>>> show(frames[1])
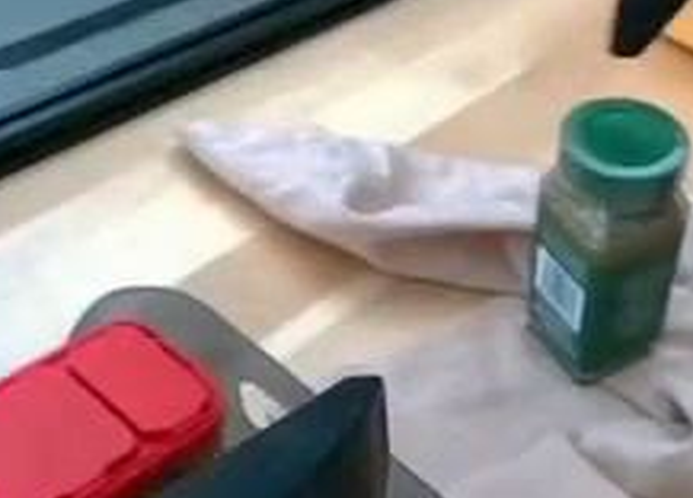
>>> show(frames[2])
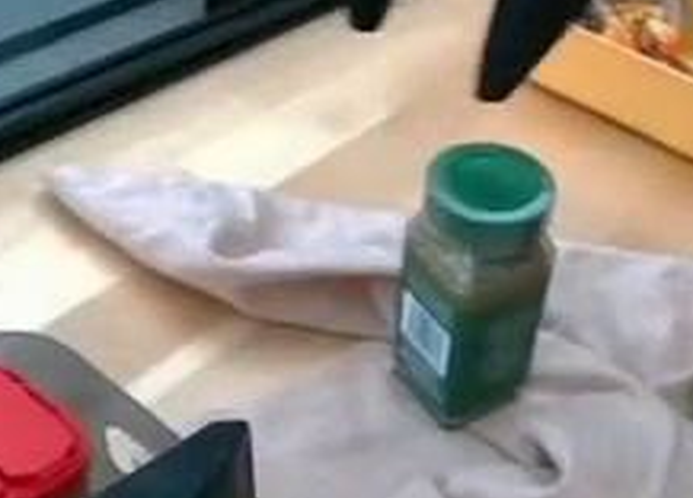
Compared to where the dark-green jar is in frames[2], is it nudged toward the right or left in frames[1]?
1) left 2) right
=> 2
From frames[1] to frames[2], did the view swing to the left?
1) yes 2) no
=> 2
